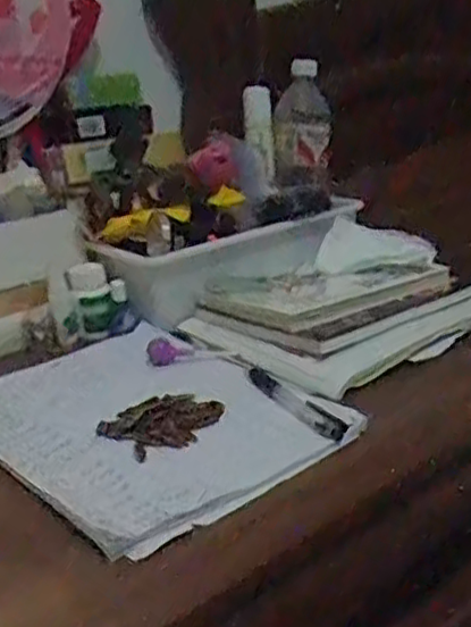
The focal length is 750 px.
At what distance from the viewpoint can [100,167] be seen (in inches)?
31.64

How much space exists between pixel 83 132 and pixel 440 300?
403mm

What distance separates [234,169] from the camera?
83.5cm

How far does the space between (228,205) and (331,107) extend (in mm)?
218

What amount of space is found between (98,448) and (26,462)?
0.159ft

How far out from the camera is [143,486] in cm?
47.4

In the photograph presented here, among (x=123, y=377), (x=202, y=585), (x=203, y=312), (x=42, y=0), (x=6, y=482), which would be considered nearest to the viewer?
(x=202, y=585)

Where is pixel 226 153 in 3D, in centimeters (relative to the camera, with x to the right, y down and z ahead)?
(-0.8, -16.9, 83.3)

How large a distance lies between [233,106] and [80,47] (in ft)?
0.732

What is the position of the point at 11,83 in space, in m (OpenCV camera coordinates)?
(-0.218, -0.223, 0.791)

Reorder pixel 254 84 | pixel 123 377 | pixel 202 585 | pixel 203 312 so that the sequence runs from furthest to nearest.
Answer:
pixel 254 84 → pixel 203 312 → pixel 123 377 → pixel 202 585

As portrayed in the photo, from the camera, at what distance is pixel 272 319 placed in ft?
2.151

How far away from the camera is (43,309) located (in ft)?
2.371

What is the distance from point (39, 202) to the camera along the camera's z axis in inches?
29.55

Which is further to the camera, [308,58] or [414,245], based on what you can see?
[308,58]

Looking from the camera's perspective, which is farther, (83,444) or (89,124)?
(89,124)

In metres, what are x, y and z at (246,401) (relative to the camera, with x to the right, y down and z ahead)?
(0.009, 0.068, 0.574)

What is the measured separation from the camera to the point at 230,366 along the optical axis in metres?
0.632

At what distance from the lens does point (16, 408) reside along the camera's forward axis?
0.610 metres

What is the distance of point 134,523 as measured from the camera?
0.432 metres

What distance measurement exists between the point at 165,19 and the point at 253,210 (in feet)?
0.916

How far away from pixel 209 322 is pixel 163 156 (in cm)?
21.3

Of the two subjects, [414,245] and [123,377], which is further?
[414,245]
